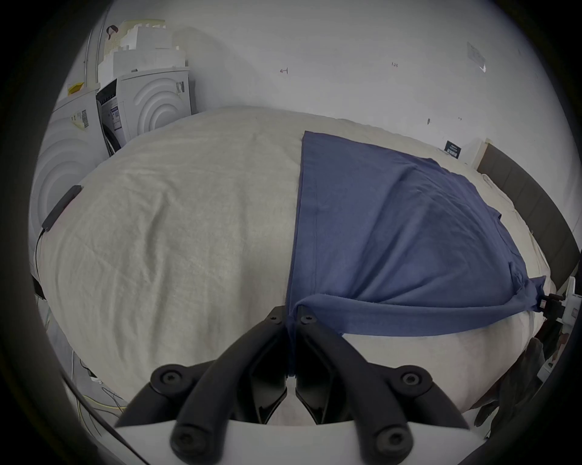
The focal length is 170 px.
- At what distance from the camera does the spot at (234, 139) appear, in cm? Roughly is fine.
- 33 cm
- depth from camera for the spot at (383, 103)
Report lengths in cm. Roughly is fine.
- 76 cm
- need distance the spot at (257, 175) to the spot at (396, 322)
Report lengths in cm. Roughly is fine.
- 24 cm
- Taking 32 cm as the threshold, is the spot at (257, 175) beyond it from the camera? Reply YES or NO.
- NO
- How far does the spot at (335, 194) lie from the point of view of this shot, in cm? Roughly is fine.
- 22 cm
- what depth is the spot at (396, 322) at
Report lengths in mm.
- 122 mm
